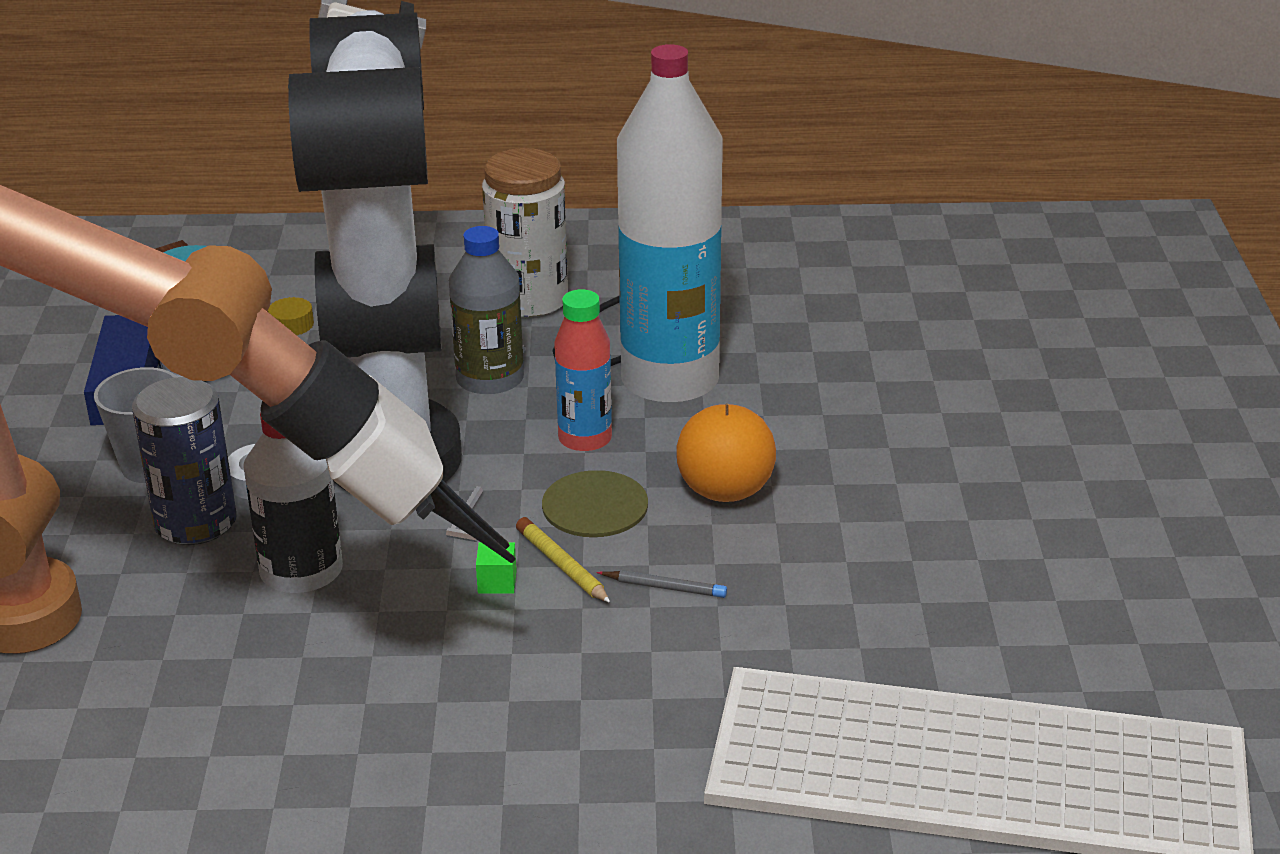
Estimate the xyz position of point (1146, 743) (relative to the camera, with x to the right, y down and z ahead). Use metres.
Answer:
(0.347, 0.217, 1.366)

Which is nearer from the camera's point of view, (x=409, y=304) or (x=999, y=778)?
(x=999, y=778)

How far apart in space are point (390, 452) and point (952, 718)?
0.43 m

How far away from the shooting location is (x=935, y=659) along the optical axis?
146.6 centimetres

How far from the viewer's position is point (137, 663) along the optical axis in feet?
4.83

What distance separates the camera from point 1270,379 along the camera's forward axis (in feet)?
5.82

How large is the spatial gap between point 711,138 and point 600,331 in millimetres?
183

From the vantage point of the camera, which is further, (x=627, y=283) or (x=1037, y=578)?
(x=627, y=283)

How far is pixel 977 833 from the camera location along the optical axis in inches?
51.60

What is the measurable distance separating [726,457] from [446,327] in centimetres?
39.1

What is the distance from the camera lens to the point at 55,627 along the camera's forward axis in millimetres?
1480

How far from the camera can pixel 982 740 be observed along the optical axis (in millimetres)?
1370

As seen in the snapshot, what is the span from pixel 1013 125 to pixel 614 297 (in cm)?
216.9

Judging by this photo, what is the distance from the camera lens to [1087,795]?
1326mm

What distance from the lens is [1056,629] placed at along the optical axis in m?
1.49

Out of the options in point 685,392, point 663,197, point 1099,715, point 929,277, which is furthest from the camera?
point 929,277

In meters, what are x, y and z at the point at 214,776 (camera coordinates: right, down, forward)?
(-0.293, 0.241, 1.373)
